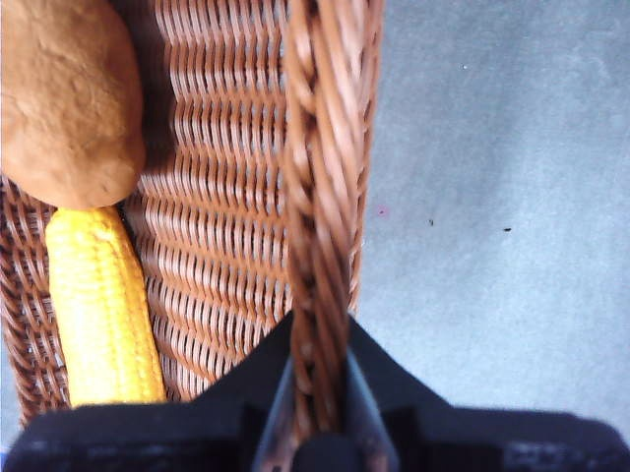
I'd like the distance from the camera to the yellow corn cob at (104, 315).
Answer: ~8.0 in
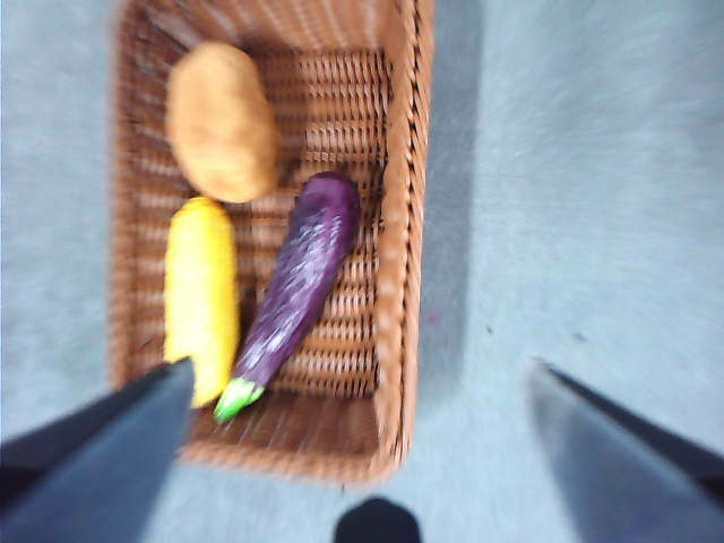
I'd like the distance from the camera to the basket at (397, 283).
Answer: ~10.7 in
